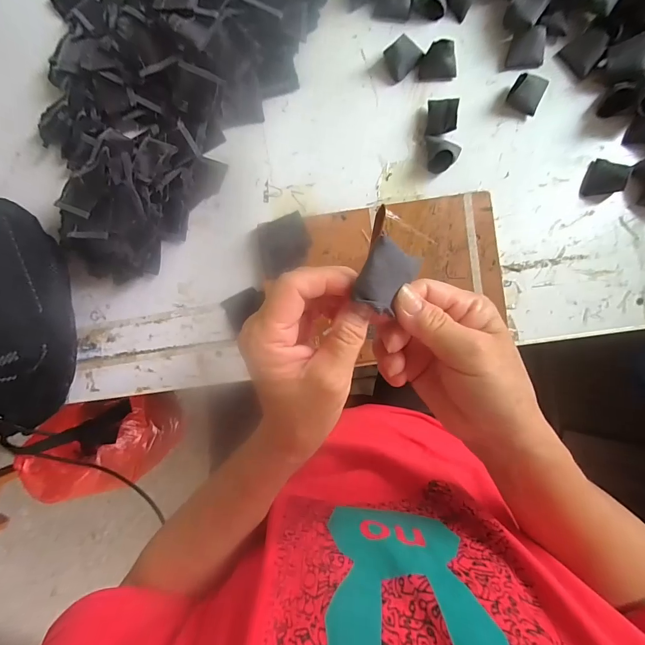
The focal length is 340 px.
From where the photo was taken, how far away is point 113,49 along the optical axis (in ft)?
1.311

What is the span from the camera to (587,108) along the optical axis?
1.291 ft

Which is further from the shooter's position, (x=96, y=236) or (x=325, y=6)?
(x=325, y=6)

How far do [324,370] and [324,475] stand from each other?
0.543 feet

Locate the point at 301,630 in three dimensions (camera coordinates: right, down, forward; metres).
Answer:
(-0.010, 0.157, 0.174)

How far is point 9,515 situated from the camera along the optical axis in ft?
4.197

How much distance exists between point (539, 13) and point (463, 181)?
0.610 ft

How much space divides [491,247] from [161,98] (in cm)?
42.7

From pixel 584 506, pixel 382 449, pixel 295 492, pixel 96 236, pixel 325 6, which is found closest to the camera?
pixel 584 506

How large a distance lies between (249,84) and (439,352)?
40.0cm

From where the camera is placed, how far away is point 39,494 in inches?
37.32

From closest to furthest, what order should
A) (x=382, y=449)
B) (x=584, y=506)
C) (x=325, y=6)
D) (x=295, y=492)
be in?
1. (x=584, y=506)
2. (x=295, y=492)
3. (x=382, y=449)
4. (x=325, y=6)

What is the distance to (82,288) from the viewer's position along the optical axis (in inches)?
17.01

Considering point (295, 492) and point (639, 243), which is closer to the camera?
point (295, 492)

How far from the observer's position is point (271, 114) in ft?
1.379

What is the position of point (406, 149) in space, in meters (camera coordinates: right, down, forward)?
(0.101, -0.207, 0.411)

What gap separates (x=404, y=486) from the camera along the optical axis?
11.34 inches

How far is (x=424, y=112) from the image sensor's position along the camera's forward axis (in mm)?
407

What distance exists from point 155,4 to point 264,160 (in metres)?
0.194

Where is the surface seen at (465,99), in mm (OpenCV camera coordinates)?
(170, -267, 408)

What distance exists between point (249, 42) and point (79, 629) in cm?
54.6

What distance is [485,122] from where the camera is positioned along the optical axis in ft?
1.331
